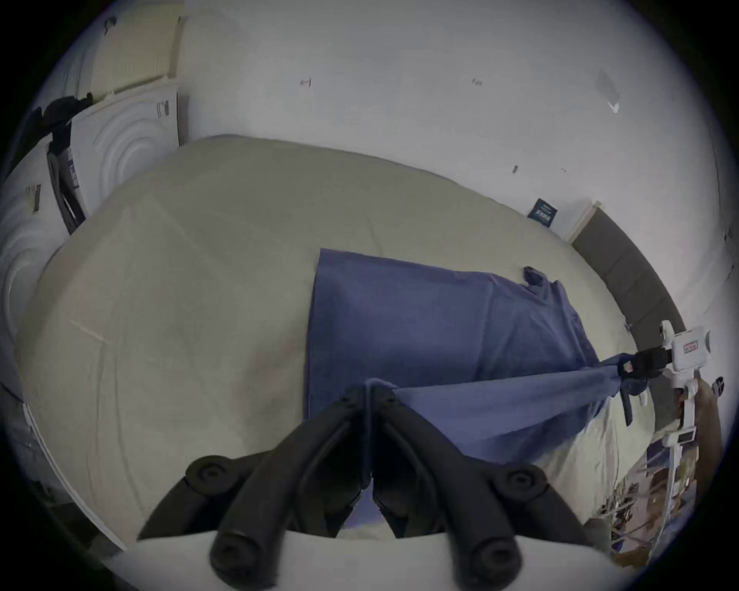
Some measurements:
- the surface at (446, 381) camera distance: 23.1 cm
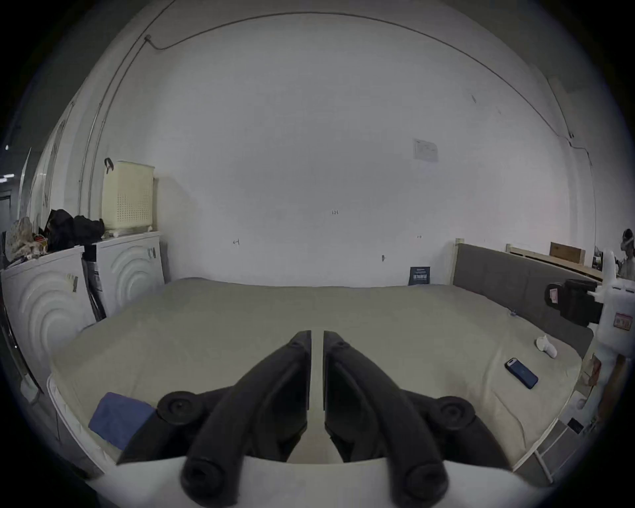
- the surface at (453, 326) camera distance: 62.8 cm
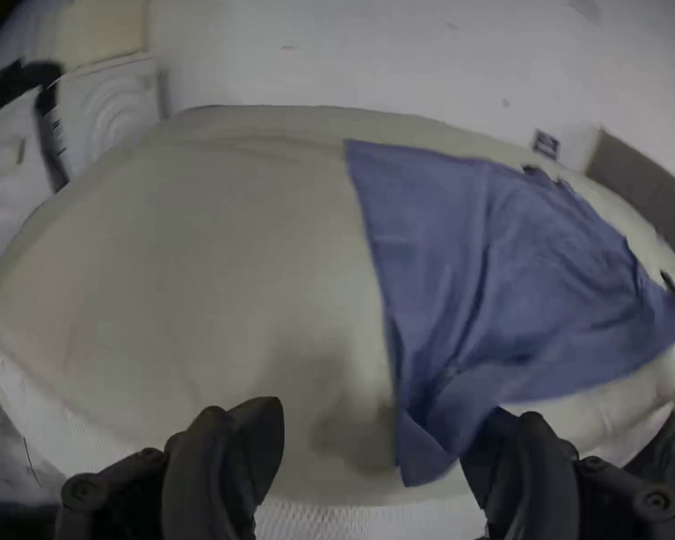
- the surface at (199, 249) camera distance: 21.4 cm
